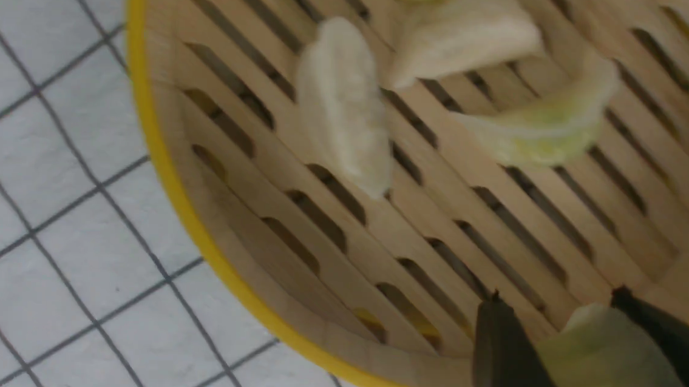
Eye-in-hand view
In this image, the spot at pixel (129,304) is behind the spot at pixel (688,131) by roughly 35mm.
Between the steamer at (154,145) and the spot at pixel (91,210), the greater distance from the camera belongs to the spot at pixel (91,210).
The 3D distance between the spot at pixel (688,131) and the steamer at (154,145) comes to 211mm.
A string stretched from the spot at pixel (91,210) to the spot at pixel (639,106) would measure 241mm.
